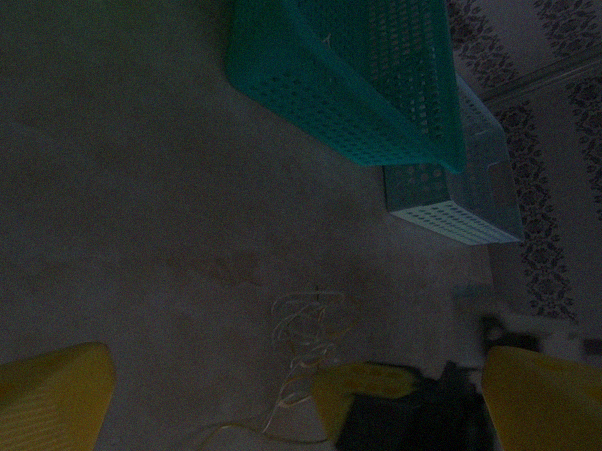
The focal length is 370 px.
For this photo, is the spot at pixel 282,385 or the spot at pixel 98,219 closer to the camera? the spot at pixel 98,219
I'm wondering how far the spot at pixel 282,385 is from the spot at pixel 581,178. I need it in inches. 28.1 inches
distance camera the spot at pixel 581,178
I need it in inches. 27.0 inches
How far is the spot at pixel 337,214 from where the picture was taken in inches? 14.9 inches
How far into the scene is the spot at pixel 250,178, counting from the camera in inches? 11.9 inches
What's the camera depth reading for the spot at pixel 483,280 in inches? 25.6 inches
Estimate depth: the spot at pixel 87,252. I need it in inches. 8.0 inches
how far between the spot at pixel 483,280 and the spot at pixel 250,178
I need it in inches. 20.7 inches
